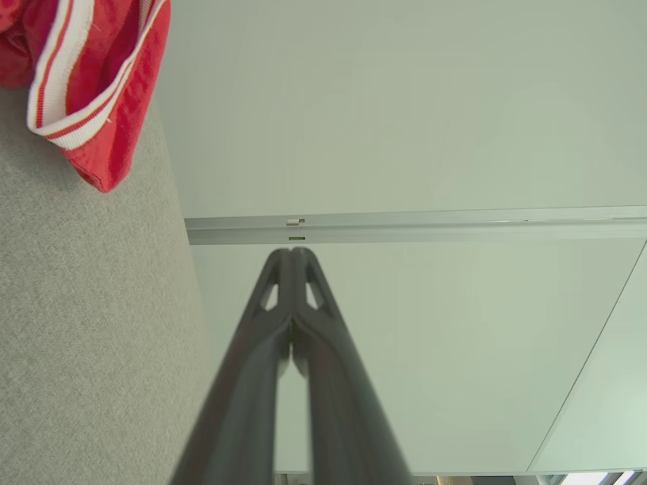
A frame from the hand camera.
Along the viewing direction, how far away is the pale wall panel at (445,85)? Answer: About 68.4 cm.
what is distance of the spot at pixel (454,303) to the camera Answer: About 96.4 cm.
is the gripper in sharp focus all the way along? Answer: no, it gets blurry toward the bottom edge of the photo.
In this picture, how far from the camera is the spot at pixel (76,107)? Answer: About 16.5 cm.
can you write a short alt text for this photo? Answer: a dark gripper in front of pale, smooth panels and a grey textured surface, with a bit of striped red fabric in the corner.
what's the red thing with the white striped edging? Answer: it looks like a piece of clothing, only partly in view.
